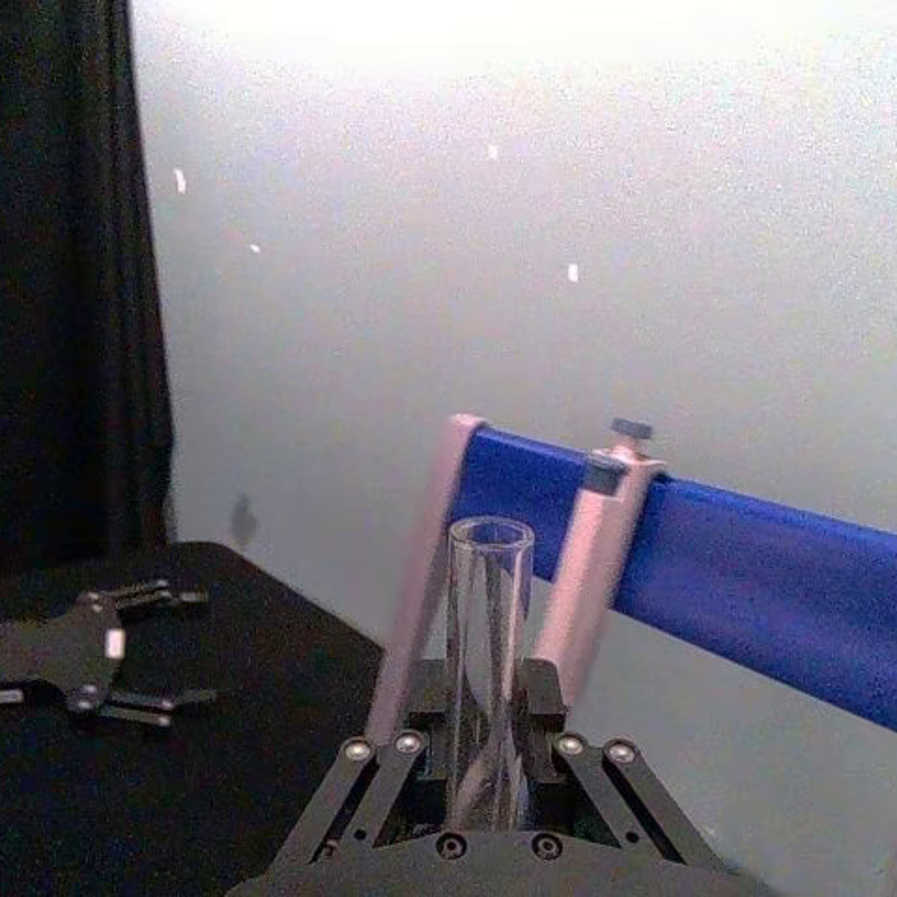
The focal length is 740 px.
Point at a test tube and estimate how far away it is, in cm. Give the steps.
Location: (484, 654)
Edges: (447, 672), (516, 674)
Apparent span = √((516 − 447)² + (674 − 672)²) = 69 px
Real span ≈ 1.3 cm
Distance from the camera = focal length × real span / apparent span = 740 × 1.3 / 69 = 13.9 cm
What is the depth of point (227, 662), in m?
0.68
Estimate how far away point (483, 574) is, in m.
0.14
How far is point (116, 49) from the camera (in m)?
0.93
